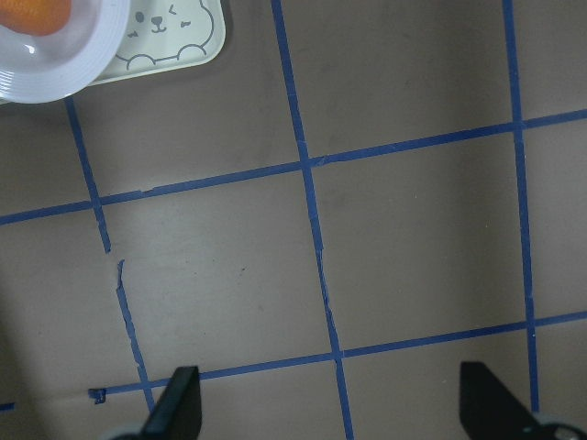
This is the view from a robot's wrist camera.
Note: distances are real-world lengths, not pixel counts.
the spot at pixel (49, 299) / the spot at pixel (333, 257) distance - 34.2 cm
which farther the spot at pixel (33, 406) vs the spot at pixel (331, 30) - The spot at pixel (33, 406)
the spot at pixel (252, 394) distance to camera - 53.8 cm
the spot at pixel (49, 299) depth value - 50.9 cm
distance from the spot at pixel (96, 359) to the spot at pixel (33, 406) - 11.4 cm
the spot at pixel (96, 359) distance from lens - 52.3 cm
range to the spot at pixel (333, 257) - 50.1 cm
